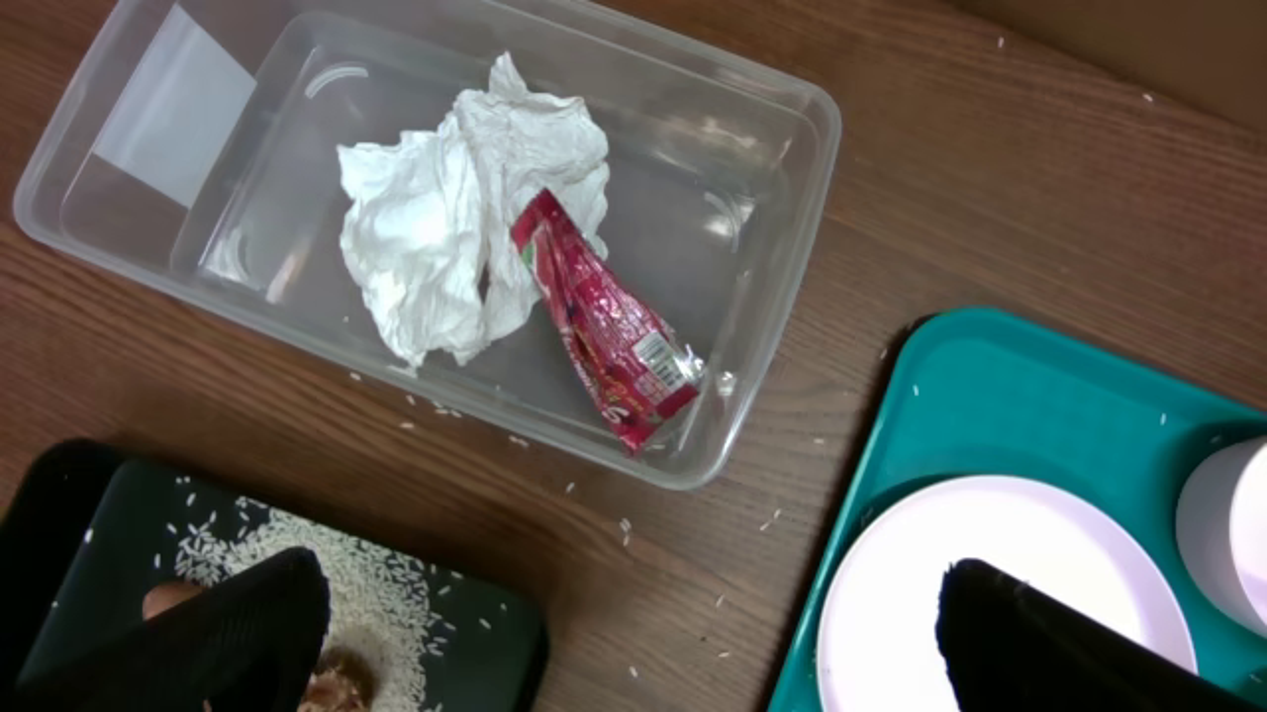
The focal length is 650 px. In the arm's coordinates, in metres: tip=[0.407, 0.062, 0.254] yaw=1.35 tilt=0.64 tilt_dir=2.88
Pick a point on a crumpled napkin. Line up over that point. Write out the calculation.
Crumpled napkin: pixel (466, 228)
Going straight down, the gripper lands at: (620, 508)
Error right in the image ≈ -0.086 m
Error up in the image ≈ 0.149 m
Image right, in the arm's axes = (cos(yaw), sin(yaw)) = (cos(1.35), sin(1.35)) = (0.219, 0.976)
Image up, in the arm's axes = (-sin(yaw), cos(yaw)) = (-0.976, 0.219)
Move = error right × image right + error up × image up = -0.086 × (0.219, 0.976) + 0.149 × (-0.976, 0.219) = (-0.164, -0.051) m
Goal = tip + move = (0.407, 0.062) + (-0.164, -0.051) = (0.243, 0.011) m
Distance to move = √((-0.164)² + (-0.051)²) = 0.172 m
Lined up to begin with (within 0.02 m)? 0.172 ≥ 0.02, so no
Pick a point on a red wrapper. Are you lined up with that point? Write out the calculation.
Red wrapper: pixel (604, 337)
Going straight down, the gripper lands at: (620, 508)
Error right in the image ≈ -0.010 m
Error up in the image ≈ 0.088 m
Image right, in the arm's axes = (cos(yaw), sin(yaw)) = (cos(1.35), sin(1.35)) = (0.219, 0.976)
Image up, in the arm's axes = (-sin(yaw), cos(yaw)) = (-0.976, 0.219)
Move = error right × image right + error up × image up = -0.010 × (0.219, 0.976) + 0.088 × (-0.976, 0.219) = (-0.088, 0.010) m
Goal = tip + move = (0.407, 0.062) + (-0.088, 0.010) = (0.319, 0.072) m
Distance to move = √((-0.088)² + 0.010²) = 0.089 m
Lined up (within 0.02 m)? 0.089 ≥ 0.02, so no
